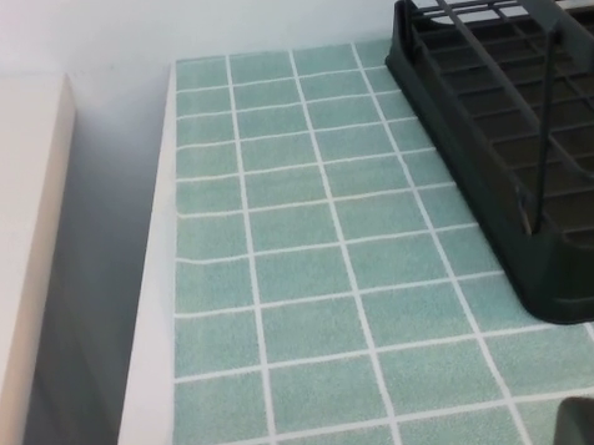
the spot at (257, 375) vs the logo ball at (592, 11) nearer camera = no logo ball visible
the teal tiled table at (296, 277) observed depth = 38.8 cm
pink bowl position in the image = no pink bowl in this image
